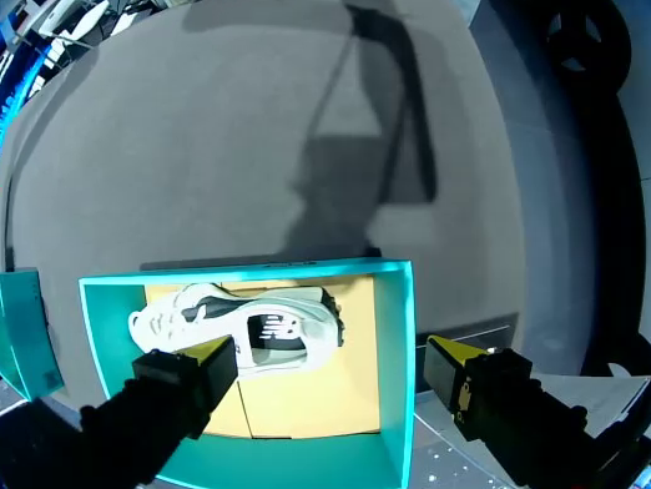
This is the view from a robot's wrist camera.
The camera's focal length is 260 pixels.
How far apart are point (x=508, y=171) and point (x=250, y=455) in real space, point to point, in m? Roughly 0.633 m.
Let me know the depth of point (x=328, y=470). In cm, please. Roughly 26.8 cm.
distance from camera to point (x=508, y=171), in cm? Roughly 36.6 cm.
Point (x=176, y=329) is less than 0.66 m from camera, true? Yes.
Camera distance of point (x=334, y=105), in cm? Roughly 35.9 cm.
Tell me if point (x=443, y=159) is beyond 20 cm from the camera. Yes.
